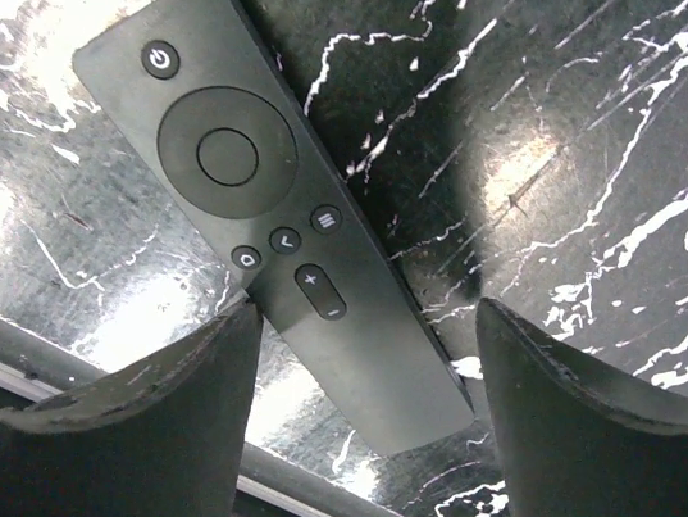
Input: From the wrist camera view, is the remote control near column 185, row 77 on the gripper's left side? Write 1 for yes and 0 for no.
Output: 1
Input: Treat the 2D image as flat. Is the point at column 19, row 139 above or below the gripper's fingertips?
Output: above
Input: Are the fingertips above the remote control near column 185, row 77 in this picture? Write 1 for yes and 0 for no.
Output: 0
